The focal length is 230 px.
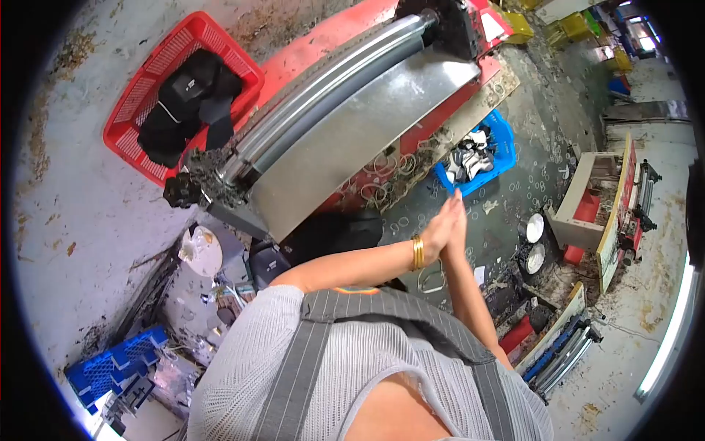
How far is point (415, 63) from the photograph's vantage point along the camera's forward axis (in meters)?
0.324

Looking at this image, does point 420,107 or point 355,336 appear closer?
point 355,336

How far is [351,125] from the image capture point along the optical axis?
0.336 meters

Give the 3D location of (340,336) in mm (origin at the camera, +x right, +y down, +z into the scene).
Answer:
(-17, 106, 177)

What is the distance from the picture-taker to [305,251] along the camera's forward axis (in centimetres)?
52.2

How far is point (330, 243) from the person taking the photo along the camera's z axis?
1.706 ft

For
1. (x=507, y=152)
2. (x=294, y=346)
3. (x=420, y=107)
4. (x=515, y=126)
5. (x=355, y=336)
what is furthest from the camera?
(x=515, y=126)

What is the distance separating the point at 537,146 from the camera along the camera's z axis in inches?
55.07

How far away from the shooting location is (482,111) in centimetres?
53.9

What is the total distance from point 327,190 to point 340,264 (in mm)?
122

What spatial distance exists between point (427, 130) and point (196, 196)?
0.516 metres

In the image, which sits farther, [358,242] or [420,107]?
[358,242]

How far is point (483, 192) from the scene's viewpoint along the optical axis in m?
1.355

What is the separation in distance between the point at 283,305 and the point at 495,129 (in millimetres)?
1468

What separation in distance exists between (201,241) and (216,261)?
131 millimetres

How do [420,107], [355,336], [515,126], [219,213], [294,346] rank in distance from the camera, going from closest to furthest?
[294,346] → [355,336] → [219,213] → [420,107] → [515,126]

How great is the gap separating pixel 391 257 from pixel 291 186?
0.629 feet

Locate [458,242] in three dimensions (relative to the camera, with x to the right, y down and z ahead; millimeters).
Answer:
(166, 44, 351)

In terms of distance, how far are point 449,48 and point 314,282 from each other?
487mm

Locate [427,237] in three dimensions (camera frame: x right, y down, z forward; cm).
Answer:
(10.4, 3.4, 33.8)

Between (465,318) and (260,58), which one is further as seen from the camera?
(260,58)

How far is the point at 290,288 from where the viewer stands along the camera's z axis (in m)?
0.259

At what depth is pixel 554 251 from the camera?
1542 mm
